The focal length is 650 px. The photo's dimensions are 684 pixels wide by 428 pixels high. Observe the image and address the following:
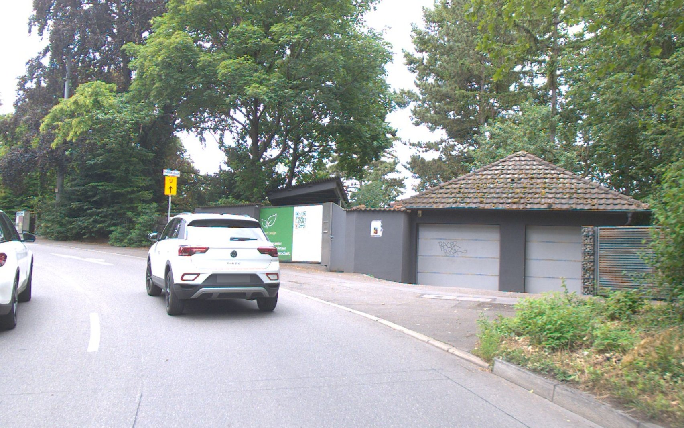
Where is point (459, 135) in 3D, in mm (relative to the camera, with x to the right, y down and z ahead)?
(6023, -3815, 33355)

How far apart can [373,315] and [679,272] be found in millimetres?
4608

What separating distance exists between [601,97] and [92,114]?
70.8 ft

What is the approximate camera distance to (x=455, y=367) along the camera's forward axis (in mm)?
6706

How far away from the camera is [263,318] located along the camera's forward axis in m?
9.86

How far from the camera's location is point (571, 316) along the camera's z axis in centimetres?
740

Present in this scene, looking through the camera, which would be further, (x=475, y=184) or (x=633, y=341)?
(x=475, y=184)

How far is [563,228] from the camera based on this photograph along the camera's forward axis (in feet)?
62.4

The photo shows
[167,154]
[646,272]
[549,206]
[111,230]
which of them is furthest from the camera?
[167,154]

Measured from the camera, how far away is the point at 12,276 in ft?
26.6

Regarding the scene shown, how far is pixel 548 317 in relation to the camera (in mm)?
6715

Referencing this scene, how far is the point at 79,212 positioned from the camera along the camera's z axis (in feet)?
103

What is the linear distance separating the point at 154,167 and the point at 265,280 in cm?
2907

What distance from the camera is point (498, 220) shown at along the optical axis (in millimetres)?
19328

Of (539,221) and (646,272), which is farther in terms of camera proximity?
(539,221)

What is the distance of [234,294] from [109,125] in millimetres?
21978

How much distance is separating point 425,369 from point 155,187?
2877 cm

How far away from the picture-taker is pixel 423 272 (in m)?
20.3

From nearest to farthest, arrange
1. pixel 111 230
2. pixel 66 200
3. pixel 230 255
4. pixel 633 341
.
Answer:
1. pixel 633 341
2. pixel 230 255
3. pixel 111 230
4. pixel 66 200

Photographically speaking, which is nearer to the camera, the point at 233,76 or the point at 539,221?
the point at 539,221

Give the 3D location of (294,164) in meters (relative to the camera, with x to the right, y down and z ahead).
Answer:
(-2.24, -2.20, 30.51)

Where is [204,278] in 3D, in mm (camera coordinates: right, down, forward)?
(-1938, 870, 9115)

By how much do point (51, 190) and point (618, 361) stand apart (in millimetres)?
35961
